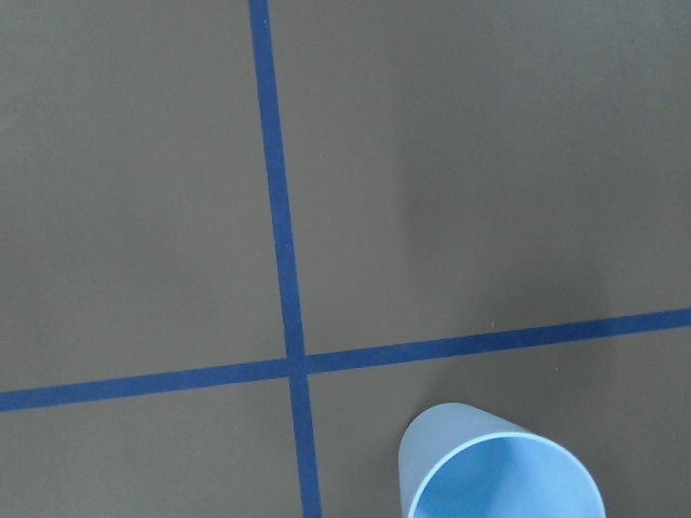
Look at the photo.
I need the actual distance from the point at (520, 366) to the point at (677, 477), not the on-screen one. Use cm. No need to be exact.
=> 11
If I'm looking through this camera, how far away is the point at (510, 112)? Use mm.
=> 276
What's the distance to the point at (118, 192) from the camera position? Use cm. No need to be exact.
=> 26
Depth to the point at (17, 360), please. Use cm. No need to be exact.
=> 26
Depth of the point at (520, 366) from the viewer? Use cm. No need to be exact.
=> 28
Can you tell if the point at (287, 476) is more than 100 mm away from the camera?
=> Yes.
